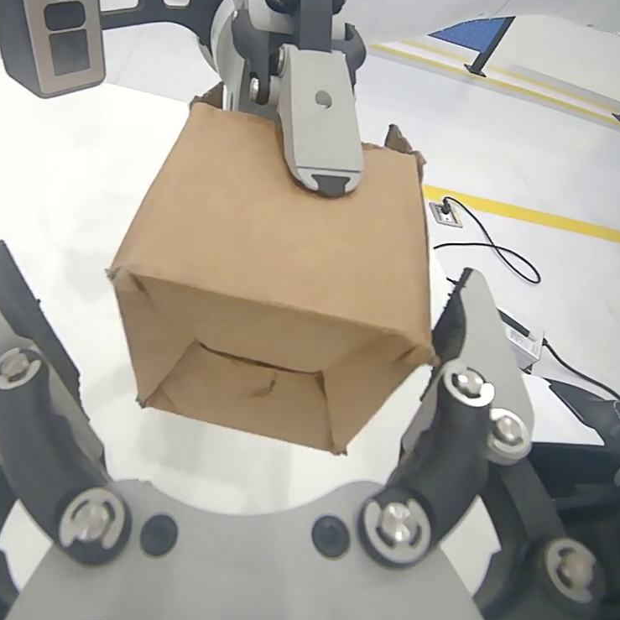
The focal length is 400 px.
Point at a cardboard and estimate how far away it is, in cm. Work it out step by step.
Position in the image: (276, 309)
Edge pixels: (122, 242), (429, 308)
Size in pixels = √((429 − 122)² + (308 − 242)²) = 314 px
Actual size ≈ 7.6 cm
Distance from the camera = focal length × actual size ÷ size in pixels = 400 × 7.6 ÷ 314 = 9.7 cm
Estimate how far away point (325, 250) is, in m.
0.101
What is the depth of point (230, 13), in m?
0.186
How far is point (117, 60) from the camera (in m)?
1.839
